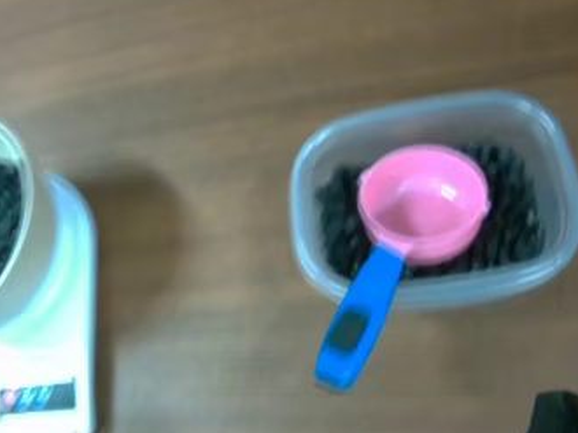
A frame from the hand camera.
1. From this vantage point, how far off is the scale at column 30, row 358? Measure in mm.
417mm
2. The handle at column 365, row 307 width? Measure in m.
0.025m
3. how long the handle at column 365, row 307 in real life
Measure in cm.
8.3cm
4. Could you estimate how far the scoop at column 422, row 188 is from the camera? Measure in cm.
36.7cm
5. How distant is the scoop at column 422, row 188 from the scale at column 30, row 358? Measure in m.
0.305m
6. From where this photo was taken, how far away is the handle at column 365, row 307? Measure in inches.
12.0in
